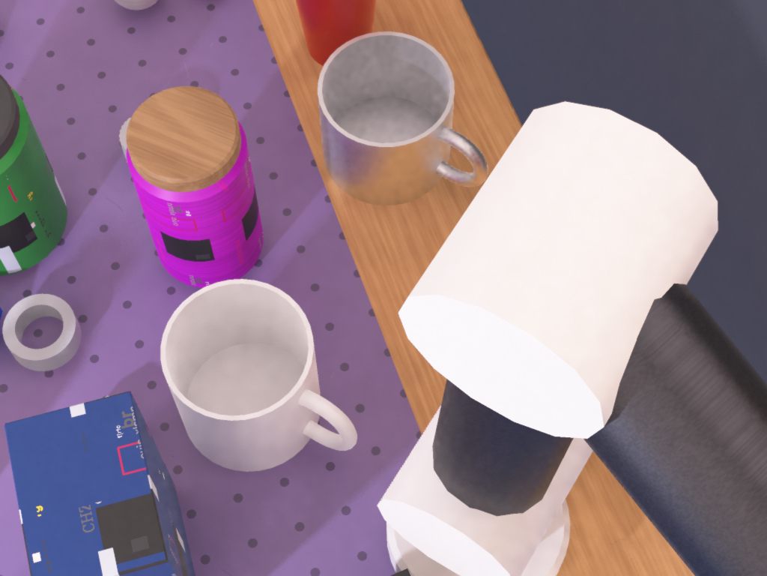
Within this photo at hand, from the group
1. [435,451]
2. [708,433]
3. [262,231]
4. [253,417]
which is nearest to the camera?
[708,433]

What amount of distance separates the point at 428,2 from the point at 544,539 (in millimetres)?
429

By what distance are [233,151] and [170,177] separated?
0.041m

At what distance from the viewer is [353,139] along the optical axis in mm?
914

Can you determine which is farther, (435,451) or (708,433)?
(435,451)

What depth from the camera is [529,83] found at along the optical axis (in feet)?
5.476

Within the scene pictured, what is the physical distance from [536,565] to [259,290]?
0.235 metres

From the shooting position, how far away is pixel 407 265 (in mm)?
963

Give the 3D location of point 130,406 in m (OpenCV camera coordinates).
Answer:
(-0.133, 0.062, 0.738)

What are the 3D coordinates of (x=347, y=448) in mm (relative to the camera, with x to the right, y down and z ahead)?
(-22, 98, 860)

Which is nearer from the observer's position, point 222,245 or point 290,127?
point 222,245

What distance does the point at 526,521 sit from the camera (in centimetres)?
73.2

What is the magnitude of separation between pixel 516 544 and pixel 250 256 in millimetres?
307

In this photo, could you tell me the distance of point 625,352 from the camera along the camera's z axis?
48.8 cm

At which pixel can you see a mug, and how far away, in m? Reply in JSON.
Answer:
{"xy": [246, 373], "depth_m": 0.924}

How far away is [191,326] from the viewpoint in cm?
87.1

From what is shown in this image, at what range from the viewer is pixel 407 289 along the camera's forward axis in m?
0.955

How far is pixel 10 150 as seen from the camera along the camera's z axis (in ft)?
2.810
